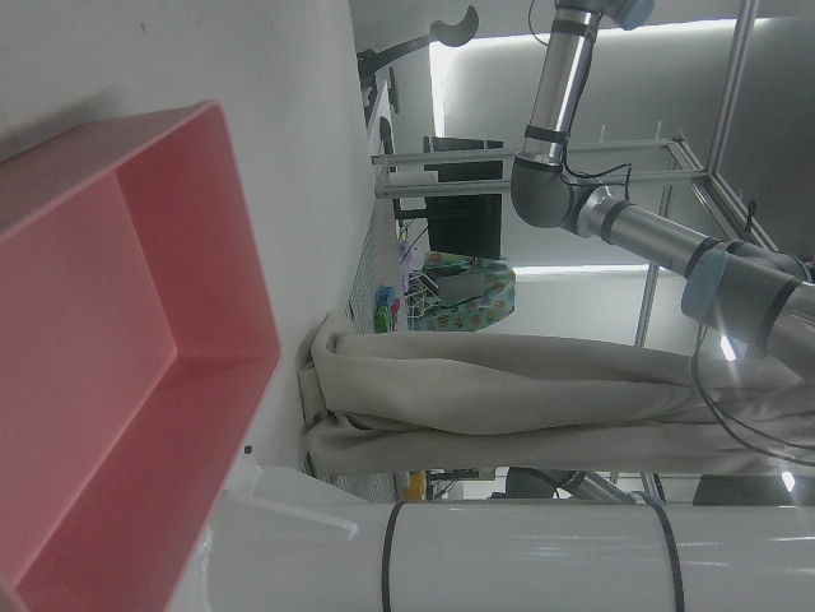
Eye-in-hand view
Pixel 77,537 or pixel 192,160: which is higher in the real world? Pixel 192,160
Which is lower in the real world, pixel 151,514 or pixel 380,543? Pixel 151,514
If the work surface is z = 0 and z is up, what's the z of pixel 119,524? 4.3 centimeters
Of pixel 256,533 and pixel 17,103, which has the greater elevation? Pixel 256,533
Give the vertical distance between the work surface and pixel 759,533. 53.8 centimeters
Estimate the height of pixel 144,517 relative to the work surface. 5.9 centimeters
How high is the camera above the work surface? 28.9 centimeters
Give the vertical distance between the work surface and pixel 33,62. 0.0 centimeters
